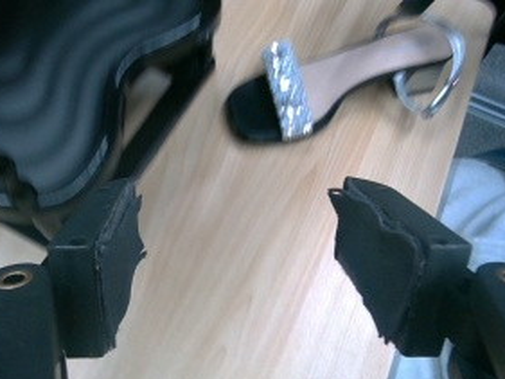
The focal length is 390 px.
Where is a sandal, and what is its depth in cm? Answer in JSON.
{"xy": [272, 114], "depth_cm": 38.4}
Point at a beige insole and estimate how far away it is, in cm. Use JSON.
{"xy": [417, 47], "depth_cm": 38.9}
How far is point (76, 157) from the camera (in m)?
0.27
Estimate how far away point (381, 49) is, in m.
0.40
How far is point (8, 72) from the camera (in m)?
0.27
